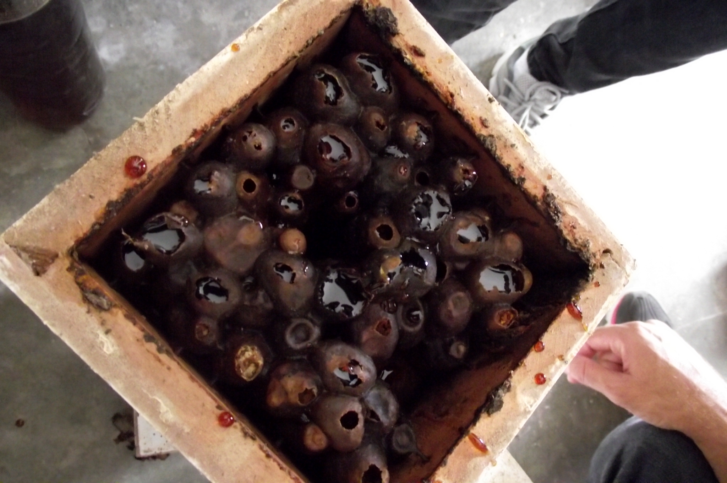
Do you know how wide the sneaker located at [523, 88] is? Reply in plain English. roughly 0.10 m
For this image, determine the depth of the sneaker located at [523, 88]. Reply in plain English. I'd say 1.34 m.
